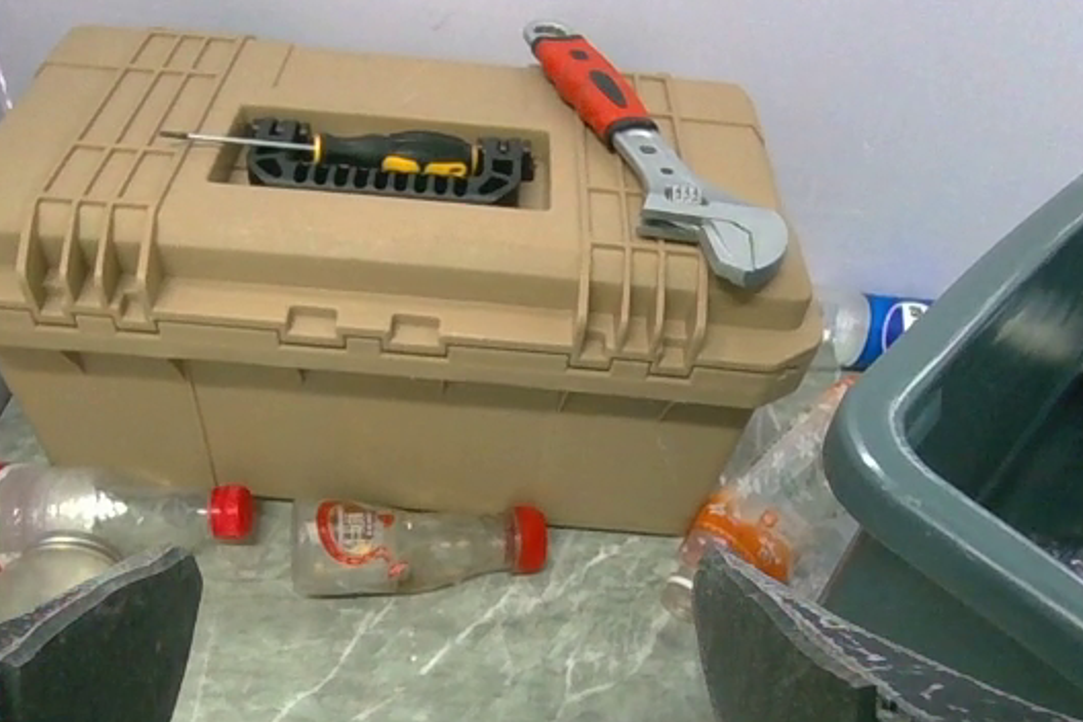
- breadth of the small red-capped bottle near (370, 550) (millimetres): 47
- depth reading for the small red-capped bottle near (370, 550) (millimetres): 495
- the small red-capped bottle near (370, 550) span (millimetres): 148
